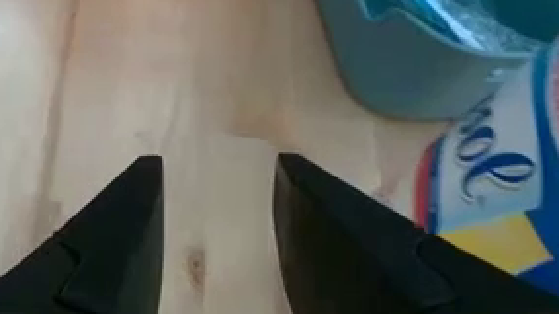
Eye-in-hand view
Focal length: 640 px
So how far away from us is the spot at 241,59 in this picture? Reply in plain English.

The spot at 241,59 is at a depth of 33.7 cm.

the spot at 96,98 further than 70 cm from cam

No

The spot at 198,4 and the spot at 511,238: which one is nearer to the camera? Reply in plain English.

Of the spot at 198,4 and the spot at 511,238, the one in front from the camera's view is the spot at 511,238.

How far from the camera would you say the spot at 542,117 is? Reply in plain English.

From the lens, the spot at 542,117 is about 15.4 cm away.

